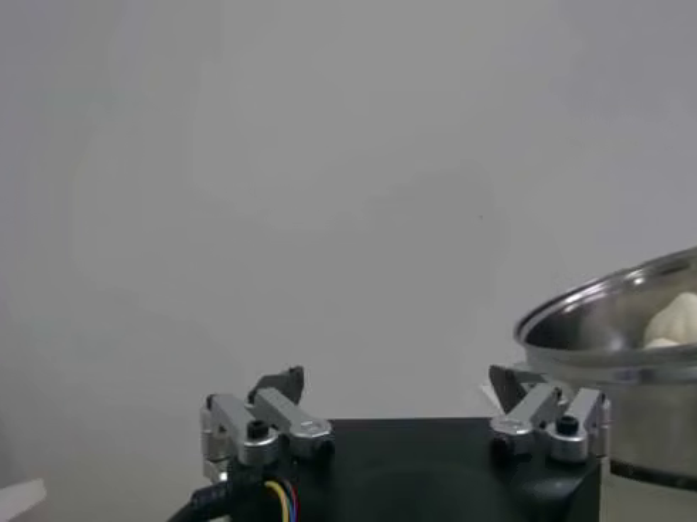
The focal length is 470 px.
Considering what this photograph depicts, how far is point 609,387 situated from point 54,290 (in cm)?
71.9

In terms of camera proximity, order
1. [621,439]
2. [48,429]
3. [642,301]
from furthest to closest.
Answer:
1. [48,429]
2. [642,301]
3. [621,439]

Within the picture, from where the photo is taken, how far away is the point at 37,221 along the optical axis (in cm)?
68.9

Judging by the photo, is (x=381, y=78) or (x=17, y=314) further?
(x=17, y=314)

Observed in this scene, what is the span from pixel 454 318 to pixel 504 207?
6.62 inches

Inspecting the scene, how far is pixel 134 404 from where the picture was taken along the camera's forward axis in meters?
0.682

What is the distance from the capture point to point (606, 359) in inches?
9.48

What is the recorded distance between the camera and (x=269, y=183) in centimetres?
66.1

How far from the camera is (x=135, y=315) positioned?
0.680 meters

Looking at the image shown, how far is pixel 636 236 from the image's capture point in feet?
2.040

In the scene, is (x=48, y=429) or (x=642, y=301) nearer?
(x=642, y=301)

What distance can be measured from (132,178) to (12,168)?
17.6 centimetres

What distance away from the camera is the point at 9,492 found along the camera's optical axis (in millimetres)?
480

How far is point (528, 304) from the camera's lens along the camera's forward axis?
2.086 feet

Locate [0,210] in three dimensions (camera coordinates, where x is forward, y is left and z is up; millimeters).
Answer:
(692, 499, 72)

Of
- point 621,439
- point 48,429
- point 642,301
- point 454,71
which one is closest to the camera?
point 621,439

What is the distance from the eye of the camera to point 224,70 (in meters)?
0.660

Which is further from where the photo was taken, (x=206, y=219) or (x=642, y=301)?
(x=206, y=219)

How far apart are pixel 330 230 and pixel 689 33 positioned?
0.562 metres

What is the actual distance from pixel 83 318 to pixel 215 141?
1.042 ft

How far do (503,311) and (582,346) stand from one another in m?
0.219

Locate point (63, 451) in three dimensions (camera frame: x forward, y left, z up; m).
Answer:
(0.691, 0.413, -0.277)

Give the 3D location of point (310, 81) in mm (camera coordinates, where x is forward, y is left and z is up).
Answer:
(652, 52, 249)
